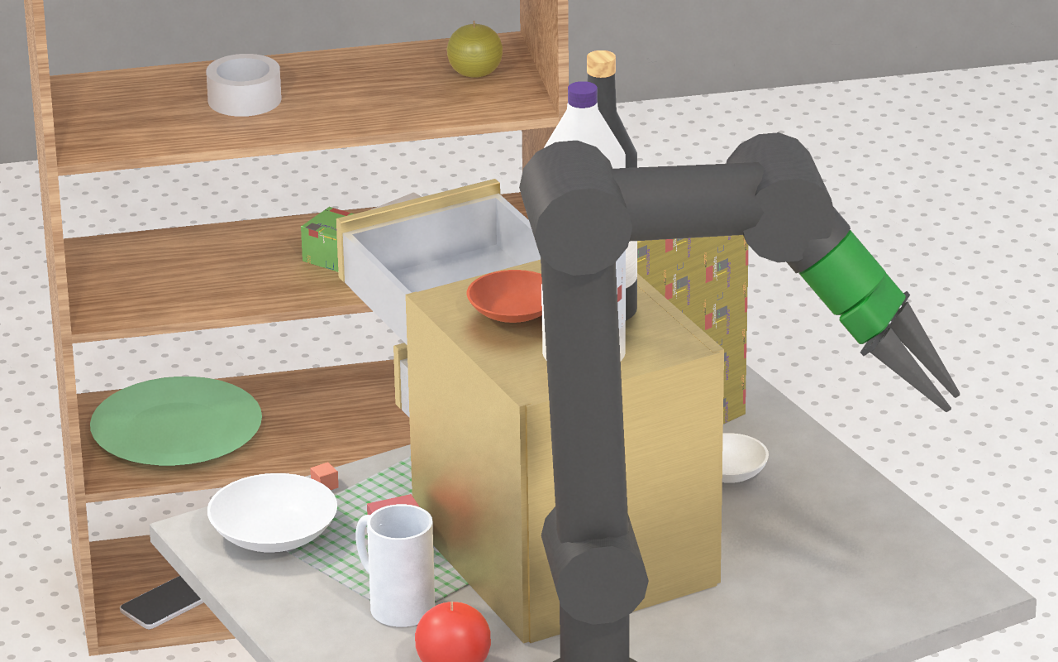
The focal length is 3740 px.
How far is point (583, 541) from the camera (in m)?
3.773
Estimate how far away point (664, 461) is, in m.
3.997
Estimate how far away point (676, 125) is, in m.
7.104
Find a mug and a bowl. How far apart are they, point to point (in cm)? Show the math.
Mug: at (398, 563), depth ≈ 401.1 cm
Bowl: at (507, 295), depth ≈ 406.9 cm
Offset in the image plane ≈ 30.9 cm
Depth offset = 406.9 - 401.1 = 5.8 cm
Distance = sqrt(offset in the image plane^2 + depth offset^2) = sqrt(30.9^2 + 5.8^2) = 31.4 cm
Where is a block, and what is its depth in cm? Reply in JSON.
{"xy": [326, 475], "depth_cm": 428.4}
